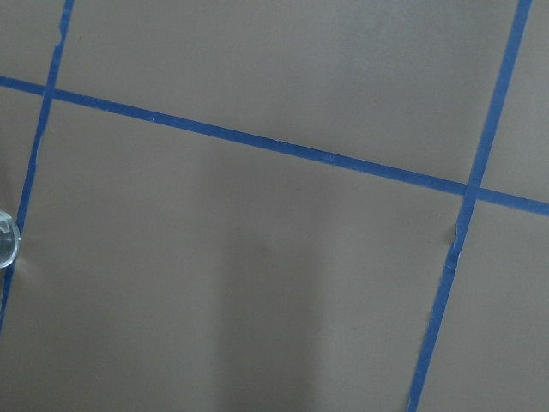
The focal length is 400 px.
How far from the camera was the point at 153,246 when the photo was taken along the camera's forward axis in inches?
14.73

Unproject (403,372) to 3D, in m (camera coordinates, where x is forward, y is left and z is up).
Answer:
(0.343, -0.111, -0.145)

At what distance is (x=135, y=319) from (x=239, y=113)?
0.218 metres

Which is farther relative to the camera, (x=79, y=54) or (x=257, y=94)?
(x=79, y=54)

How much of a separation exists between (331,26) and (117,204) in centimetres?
25.5

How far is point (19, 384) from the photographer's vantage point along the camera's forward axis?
0.398 meters

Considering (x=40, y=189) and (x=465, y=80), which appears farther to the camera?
(x=40, y=189)

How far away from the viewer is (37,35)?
1.274 ft

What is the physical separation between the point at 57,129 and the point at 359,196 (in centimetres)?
29.7

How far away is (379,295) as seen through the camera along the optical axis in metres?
0.344

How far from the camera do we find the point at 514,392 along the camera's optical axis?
1.082 feet

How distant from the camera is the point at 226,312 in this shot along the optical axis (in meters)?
0.365

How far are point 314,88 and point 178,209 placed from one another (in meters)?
0.165

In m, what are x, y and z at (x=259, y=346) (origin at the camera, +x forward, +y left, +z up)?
(0.361, 0.015, -0.129)

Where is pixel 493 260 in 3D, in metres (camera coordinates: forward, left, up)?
(0.330, -0.182, -0.047)

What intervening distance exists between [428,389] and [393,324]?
62mm

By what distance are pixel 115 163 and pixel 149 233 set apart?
0.244 ft

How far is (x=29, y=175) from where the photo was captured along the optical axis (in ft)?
1.286

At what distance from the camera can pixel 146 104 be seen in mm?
373

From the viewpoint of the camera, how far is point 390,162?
1.119 feet

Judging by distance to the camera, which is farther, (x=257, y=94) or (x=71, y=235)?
(x=71, y=235)
